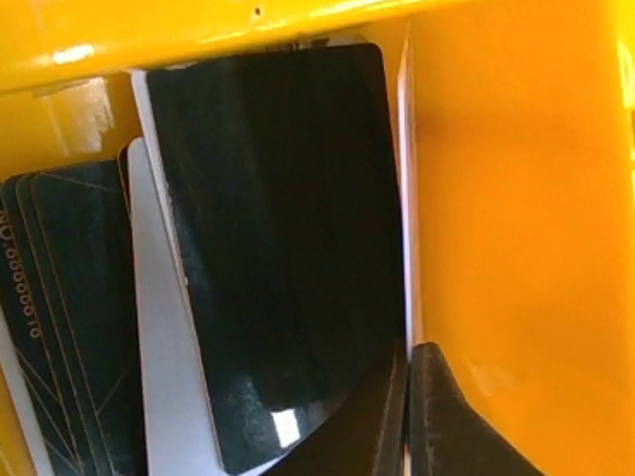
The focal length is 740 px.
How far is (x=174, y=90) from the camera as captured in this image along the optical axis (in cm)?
13.7

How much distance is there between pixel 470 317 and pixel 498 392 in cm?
1.8

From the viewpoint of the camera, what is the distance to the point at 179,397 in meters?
0.15

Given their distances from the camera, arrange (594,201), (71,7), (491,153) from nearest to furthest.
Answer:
1. (71,7)
2. (594,201)
3. (491,153)

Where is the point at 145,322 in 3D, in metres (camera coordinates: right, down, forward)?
(-0.031, 0.016, 0.143)

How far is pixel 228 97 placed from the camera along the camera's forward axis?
142 mm

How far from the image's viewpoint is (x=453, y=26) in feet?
0.46

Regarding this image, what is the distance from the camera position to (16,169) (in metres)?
0.15

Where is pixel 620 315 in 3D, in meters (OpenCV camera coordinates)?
(0.051, 0.013, 0.120)

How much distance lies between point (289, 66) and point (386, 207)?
3.6 cm

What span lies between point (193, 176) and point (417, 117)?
0.05 meters

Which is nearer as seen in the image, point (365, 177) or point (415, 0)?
point (415, 0)

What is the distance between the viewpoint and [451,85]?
14.4 centimetres

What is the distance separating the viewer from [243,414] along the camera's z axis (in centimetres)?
15.2

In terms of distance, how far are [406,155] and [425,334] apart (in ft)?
0.16

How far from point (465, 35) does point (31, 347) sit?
0.324 feet

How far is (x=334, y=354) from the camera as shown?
0.16 m

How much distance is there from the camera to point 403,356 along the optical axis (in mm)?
129

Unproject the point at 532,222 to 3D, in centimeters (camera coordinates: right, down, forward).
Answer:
(4.0, -0.3, 13.3)

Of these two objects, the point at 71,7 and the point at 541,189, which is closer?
the point at 71,7

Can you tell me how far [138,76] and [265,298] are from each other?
48 mm

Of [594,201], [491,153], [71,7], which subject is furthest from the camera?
[491,153]

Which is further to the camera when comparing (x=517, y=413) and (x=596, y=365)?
(x=517, y=413)
